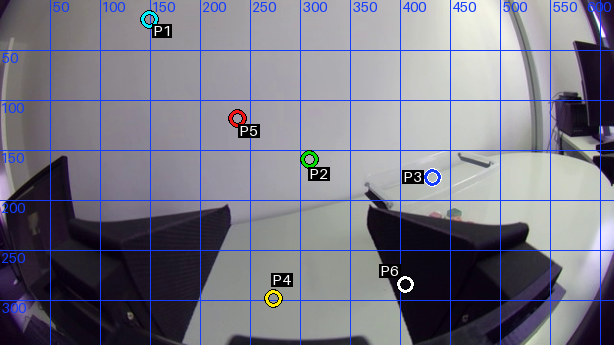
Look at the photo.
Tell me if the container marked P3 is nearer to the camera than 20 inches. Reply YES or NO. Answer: NO.
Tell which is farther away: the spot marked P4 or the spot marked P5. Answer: spot marked P5
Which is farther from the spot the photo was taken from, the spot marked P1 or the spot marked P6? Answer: spot marked P1
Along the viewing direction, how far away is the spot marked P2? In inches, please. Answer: 30.2
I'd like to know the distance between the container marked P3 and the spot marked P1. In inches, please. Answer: 53.5
